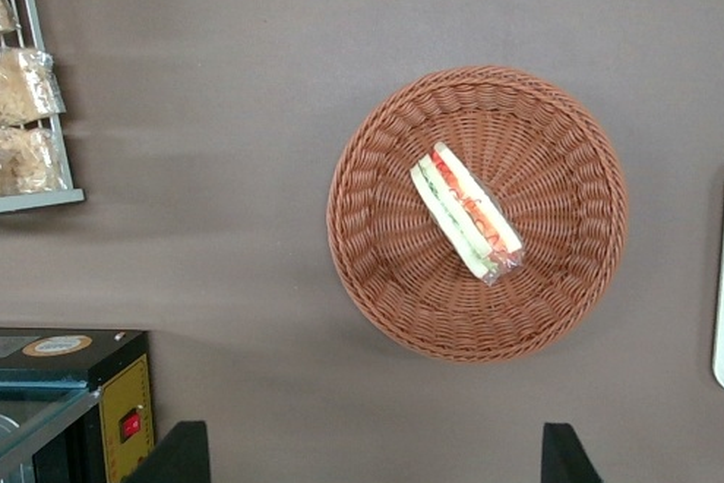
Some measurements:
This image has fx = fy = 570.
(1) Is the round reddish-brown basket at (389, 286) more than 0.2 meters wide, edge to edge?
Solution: Yes
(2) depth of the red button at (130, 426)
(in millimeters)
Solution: 593 millimeters
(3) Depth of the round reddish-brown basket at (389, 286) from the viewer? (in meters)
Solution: 0.605 meters
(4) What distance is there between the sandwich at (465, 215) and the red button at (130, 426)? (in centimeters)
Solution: 41.6 centimeters
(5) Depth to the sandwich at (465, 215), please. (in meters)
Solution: 0.513 meters
